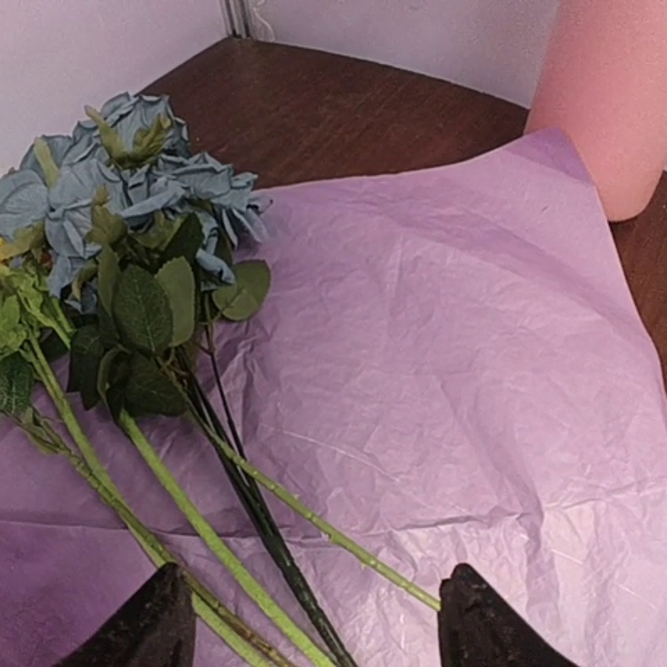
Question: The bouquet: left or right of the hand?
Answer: Left

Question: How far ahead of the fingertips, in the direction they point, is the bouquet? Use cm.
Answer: 17.4 cm

